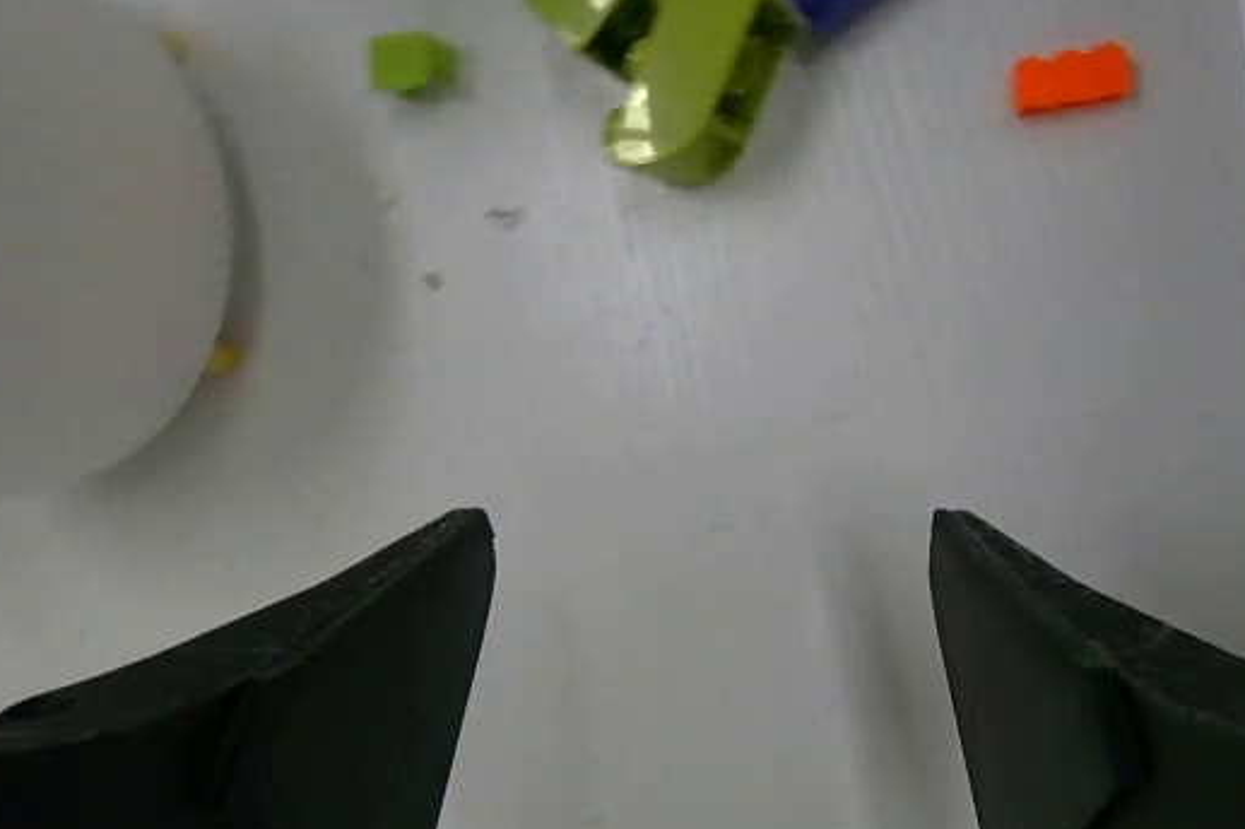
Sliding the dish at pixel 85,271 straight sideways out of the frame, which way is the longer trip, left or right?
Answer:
Right
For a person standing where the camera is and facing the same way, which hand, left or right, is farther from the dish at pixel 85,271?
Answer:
Right
